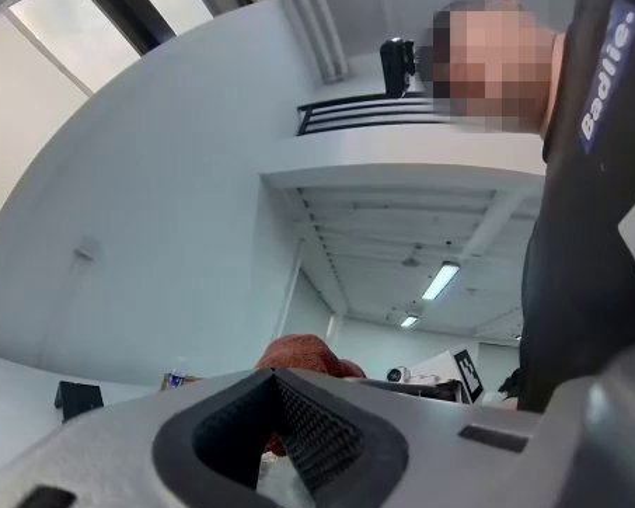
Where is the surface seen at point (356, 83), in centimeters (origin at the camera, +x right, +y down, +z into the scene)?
(67.4, -248.1, 270.7)

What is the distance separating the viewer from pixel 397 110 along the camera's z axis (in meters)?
1.97

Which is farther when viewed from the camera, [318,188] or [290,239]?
[290,239]

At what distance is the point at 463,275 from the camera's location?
2.92 metres

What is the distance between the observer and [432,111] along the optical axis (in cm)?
185.3

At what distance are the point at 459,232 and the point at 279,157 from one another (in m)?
1.99

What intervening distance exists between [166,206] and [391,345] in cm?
587.3

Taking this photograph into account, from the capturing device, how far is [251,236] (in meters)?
1.65

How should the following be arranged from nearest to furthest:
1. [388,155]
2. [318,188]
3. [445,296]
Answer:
[388,155]
[318,188]
[445,296]

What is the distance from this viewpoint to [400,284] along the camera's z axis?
3730 millimetres

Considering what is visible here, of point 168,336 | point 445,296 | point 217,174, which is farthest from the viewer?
point 445,296

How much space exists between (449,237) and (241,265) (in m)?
2.23

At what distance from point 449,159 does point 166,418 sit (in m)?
1.76

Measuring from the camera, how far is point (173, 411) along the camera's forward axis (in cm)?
5.3

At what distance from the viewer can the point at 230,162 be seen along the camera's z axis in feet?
4.37

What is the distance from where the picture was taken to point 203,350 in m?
1.17

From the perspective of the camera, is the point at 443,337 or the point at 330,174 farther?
the point at 443,337

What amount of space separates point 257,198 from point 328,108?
1.57m

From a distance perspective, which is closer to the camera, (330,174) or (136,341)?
(136,341)

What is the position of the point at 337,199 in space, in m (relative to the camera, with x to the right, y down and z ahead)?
(0.211, -0.559, 2.201)

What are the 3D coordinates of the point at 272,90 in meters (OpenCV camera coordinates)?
(-0.369, -1.619, 1.777)

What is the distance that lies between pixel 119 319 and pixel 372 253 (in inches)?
113.95

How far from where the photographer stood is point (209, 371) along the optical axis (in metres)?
1.23
